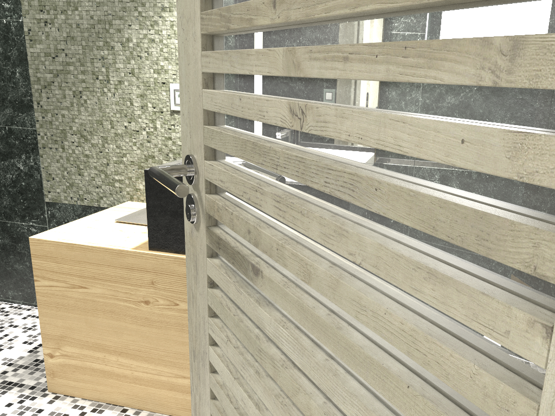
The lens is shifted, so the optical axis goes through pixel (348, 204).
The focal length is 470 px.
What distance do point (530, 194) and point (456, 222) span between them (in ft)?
0.21

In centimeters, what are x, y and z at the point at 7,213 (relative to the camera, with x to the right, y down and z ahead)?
(-195, 5, 272)

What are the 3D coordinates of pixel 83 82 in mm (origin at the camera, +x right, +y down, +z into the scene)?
(-1359, -625, 2426)

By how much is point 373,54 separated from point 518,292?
257mm

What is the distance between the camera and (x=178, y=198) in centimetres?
178

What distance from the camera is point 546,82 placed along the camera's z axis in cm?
32

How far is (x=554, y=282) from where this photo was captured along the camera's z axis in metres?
0.33

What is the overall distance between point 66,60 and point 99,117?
0.32 metres

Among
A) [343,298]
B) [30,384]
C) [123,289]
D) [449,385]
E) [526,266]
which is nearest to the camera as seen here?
[526,266]

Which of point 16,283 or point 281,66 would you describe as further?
point 16,283

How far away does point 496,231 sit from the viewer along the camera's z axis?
37 cm

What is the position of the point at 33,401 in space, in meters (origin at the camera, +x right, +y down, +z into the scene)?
(-1.36, 0.85, 2.05)

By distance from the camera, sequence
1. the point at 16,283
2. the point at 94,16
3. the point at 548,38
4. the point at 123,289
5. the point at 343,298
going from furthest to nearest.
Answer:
the point at 16,283, the point at 94,16, the point at 123,289, the point at 343,298, the point at 548,38

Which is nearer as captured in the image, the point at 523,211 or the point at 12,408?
the point at 523,211

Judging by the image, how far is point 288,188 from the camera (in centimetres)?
68

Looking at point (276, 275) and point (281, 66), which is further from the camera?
point (276, 275)

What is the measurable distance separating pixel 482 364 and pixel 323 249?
271mm

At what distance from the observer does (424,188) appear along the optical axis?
44 cm

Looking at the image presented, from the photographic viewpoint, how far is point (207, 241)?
934 millimetres

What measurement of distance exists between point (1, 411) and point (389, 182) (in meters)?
2.31

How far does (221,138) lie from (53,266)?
1547mm

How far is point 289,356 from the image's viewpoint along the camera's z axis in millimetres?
687

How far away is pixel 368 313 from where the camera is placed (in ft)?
1.68
